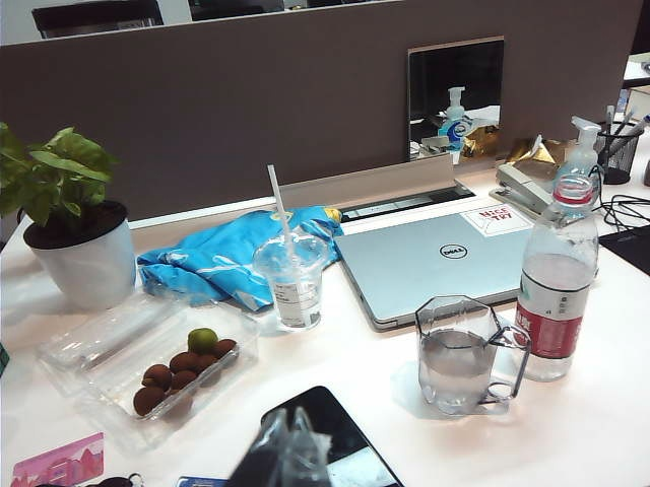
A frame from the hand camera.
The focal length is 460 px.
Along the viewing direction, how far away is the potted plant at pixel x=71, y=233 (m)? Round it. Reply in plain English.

Maybe 0.62 m.

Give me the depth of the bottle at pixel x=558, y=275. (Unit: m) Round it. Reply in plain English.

0.44 m, roughly.

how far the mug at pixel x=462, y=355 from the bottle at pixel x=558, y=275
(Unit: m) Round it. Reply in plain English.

About 0.12 m apart.

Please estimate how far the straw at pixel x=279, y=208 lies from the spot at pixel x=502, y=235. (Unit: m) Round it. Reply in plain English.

It comes to 0.36 m.

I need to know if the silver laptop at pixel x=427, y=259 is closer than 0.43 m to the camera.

no

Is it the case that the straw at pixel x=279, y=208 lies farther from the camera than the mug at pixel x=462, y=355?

yes

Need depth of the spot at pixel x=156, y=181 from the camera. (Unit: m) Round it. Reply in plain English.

0.86 m.

